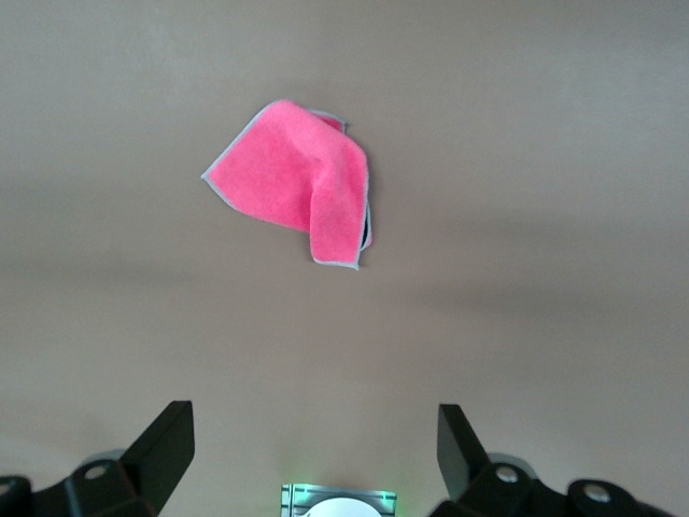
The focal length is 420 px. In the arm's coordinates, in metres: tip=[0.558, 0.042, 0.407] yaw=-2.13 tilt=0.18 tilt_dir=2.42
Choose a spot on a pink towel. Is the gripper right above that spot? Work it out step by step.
Pink towel: at (293, 171)
Going straight down, the gripper lands at: (344, 218)
Offset right in the picture ≈ -0.065 m
Offset up in the picture ≈ 0.059 m
Picture right, in the arm's axes = (cos(yaw), sin(yaw)) = (cos(-2.13), sin(-2.13)) = (-0.531, -0.848)
Picture up, in the arm's axes = (-sin(yaw), cos(yaw)) = (0.848, -0.531)
Move = offset right · picture right + offset up · picture up = -0.065 · (-0.531, -0.848) + 0.059 · (0.848, -0.531) = (0.085, 0.024) m
Goal = tip + move = (0.558, 0.042) + (0.085, 0.024) = (0.643, 0.066) m
Distance to move = √(0.085² + 0.024²) = 0.088 m
Lined up (within 0.02 m)? 0.088 ≥ 0.02, so no
